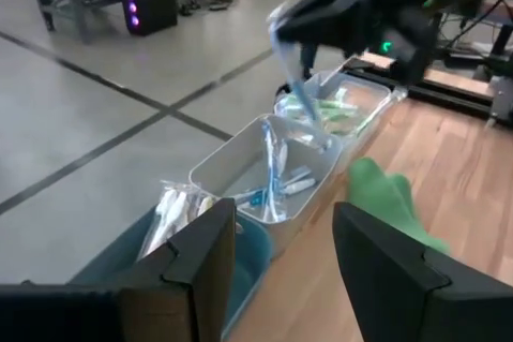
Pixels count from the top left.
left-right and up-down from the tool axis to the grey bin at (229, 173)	left: 5 centimeters, down: 13 centimeters
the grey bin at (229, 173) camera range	51 centimeters
